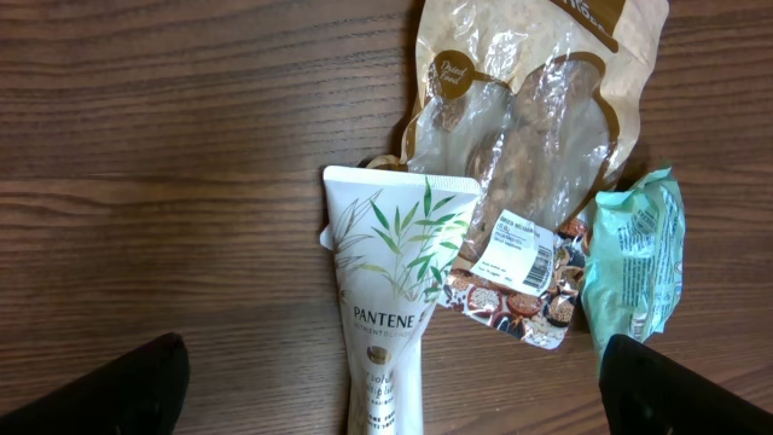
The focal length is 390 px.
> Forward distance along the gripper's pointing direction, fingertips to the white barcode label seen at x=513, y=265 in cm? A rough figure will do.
11 centimetres
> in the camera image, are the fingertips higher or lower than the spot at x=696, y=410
higher
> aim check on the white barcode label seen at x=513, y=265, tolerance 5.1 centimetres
no
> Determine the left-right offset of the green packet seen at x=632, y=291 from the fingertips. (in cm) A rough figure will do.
right 15 centimetres
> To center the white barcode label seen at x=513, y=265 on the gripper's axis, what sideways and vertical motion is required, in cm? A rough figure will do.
right 7 centimetres, down 5 centimetres
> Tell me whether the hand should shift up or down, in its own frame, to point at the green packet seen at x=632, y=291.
down
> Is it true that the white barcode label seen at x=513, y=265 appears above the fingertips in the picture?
yes
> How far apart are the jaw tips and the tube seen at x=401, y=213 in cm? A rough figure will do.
11 centimetres
